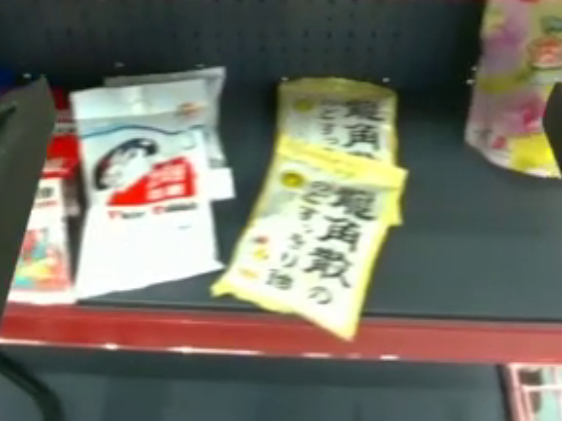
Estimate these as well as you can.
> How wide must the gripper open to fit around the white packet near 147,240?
~11.2 cm.
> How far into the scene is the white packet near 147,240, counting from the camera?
~61.0 cm.
